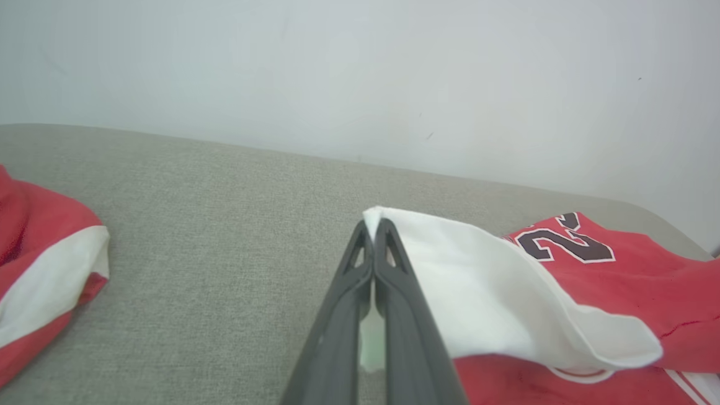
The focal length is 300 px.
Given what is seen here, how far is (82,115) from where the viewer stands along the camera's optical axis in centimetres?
47.7

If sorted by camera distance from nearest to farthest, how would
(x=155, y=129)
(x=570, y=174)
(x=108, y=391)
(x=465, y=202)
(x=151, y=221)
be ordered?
(x=108, y=391) → (x=151, y=221) → (x=465, y=202) → (x=155, y=129) → (x=570, y=174)

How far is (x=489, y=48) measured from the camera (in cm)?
50.7

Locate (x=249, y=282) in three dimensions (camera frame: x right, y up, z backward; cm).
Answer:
(-7.8, -5.7, -21.0)

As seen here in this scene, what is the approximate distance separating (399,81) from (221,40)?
27.9 cm

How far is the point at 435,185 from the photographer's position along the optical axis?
410 millimetres

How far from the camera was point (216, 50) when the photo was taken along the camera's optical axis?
1.501 ft

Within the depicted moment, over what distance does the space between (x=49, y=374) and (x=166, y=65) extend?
1.473 feet

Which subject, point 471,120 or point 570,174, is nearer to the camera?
point 471,120

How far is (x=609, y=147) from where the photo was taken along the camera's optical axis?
2.131 ft

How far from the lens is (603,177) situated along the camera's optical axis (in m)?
0.694

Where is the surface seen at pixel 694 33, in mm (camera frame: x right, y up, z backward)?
(634, 324, -527)

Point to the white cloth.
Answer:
(480, 293)

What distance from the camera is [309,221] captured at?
27.8cm

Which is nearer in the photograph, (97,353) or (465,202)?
(97,353)

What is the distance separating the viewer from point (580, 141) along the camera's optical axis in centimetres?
63.3

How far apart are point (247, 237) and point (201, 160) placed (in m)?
0.139

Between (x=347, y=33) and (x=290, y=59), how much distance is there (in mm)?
96
